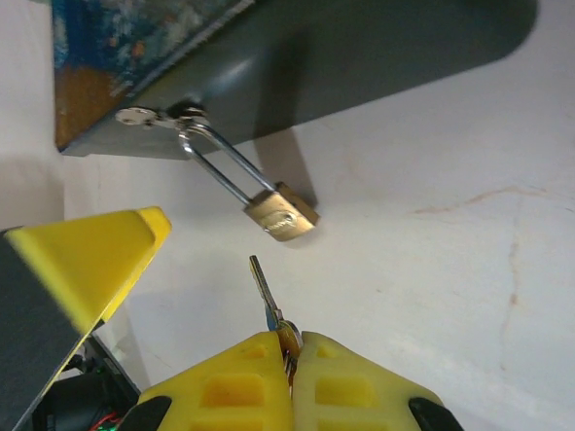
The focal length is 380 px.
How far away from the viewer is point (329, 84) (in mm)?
136

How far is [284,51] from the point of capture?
10.5 cm

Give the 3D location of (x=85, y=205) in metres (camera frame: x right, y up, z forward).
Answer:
(-0.281, 0.014, 0.526)

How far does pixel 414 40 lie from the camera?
10.4cm

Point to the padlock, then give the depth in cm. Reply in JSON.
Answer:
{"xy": [281, 211], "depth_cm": 17.5}

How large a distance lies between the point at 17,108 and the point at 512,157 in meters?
0.708

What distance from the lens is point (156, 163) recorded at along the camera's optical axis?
1.093 feet

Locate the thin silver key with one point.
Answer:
(265, 287)

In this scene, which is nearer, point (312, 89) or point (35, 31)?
point (312, 89)

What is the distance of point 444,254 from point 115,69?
0.144 m

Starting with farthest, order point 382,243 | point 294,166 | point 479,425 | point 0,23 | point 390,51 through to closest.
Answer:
point 0,23 > point 294,166 > point 382,243 > point 479,425 > point 390,51

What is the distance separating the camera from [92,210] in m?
0.496

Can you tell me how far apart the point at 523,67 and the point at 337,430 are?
0.118 meters

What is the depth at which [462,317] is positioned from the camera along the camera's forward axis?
134 mm

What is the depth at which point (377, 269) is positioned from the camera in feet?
0.528

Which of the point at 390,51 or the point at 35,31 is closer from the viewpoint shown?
the point at 390,51

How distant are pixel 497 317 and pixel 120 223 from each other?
0.421 ft

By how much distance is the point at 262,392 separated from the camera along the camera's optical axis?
6.7 cm

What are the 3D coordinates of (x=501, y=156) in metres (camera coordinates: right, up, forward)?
(0.069, 0.019, 0.123)
